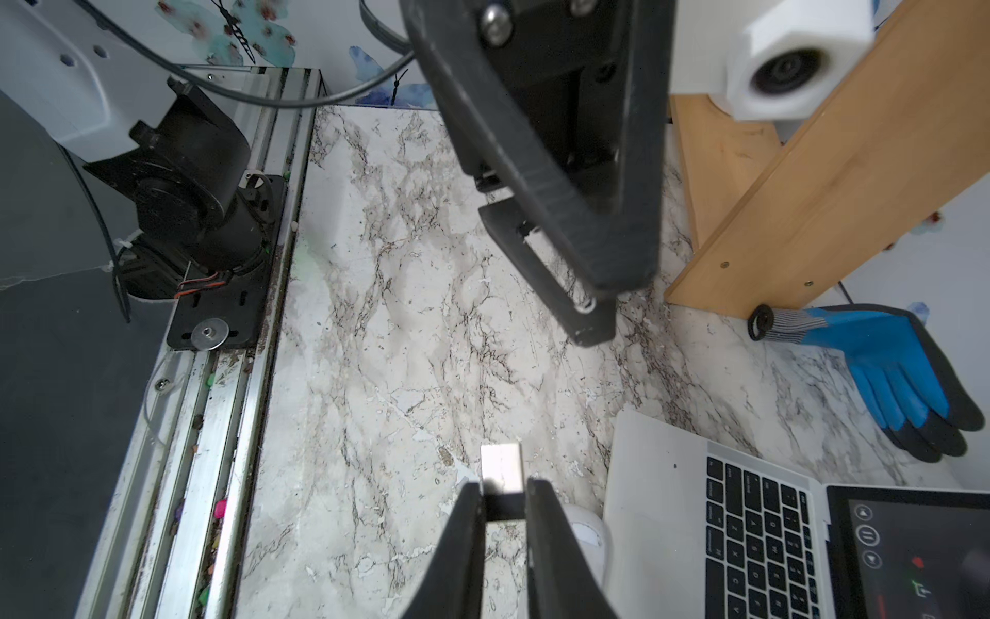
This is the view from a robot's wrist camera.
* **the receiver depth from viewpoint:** 0.10 meters
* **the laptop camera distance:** 0.32 meters
